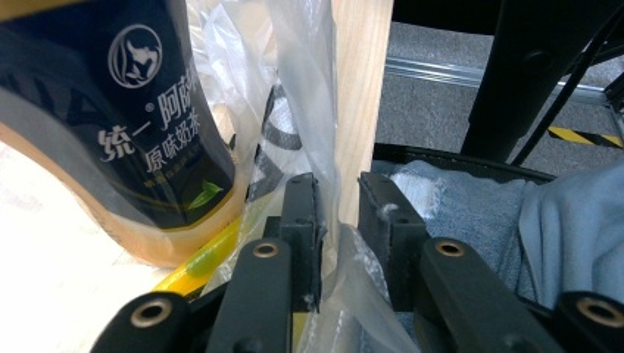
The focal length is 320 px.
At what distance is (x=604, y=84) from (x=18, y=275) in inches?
58.15

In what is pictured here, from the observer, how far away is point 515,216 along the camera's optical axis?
0.208 meters

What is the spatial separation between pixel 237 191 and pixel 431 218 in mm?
135

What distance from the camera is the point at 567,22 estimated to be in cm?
24.9

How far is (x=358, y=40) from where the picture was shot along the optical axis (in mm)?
225

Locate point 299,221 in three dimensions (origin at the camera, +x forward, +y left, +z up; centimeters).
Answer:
(7.8, 0.3, -1.1)

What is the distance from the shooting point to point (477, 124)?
36.4cm

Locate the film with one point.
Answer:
(324,147)

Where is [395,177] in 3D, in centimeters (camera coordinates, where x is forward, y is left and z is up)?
(23.2, -6.0, -0.1)

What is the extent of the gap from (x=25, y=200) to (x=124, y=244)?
0.250 feet

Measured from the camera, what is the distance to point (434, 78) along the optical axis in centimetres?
106.4

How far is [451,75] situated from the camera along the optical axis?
3.468ft

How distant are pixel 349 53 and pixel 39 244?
20.1 centimetres

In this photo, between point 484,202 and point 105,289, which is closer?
point 105,289

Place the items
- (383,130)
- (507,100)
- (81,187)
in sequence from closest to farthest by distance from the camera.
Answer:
(81,187) → (507,100) → (383,130)

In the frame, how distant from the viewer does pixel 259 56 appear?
0.192 meters

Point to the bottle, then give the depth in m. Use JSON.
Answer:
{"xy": [125, 140], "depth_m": 0.073}

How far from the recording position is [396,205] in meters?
0.085

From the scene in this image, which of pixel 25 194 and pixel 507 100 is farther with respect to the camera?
pixel 507 100
